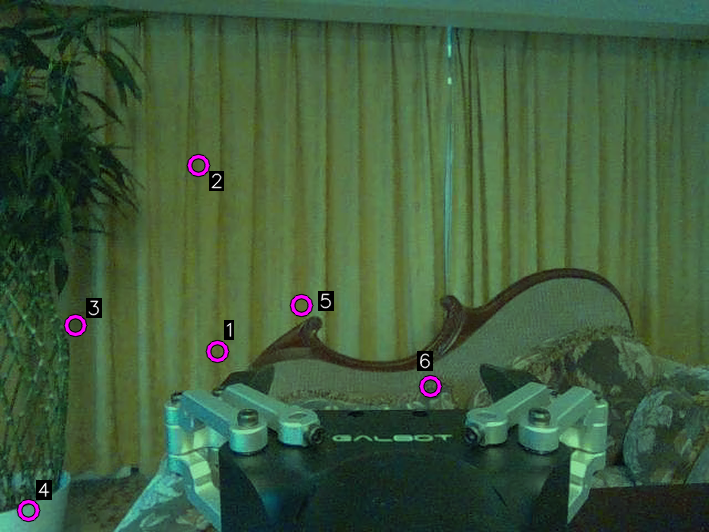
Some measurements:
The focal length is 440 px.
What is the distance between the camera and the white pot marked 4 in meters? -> 1.42
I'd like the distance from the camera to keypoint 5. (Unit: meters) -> 2.23
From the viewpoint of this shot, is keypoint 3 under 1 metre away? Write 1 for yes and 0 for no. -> 0
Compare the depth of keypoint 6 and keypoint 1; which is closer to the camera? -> keypoint 6
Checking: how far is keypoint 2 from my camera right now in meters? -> 2.16
